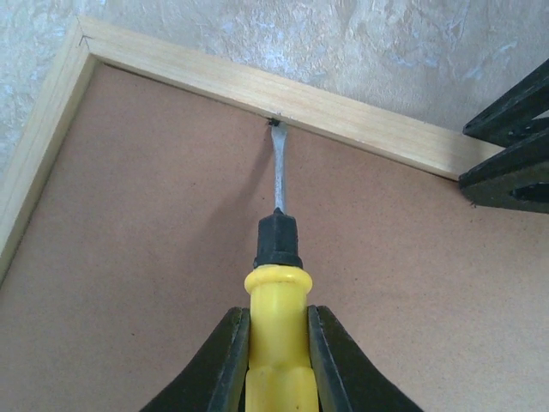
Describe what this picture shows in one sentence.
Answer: A yellow and black screwdriver, held between dark gripper fingers, points at the inner edge of a pale wooden frame around a brown panel, with another black clamp-like object at the right.
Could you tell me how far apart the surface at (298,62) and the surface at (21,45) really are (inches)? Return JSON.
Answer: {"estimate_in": 5.5}
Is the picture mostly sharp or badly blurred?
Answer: Mostly sharp
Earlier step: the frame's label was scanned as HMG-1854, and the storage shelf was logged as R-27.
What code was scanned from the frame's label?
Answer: The frame's label was scanned as HMG-1854.
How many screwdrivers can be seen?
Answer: Just one
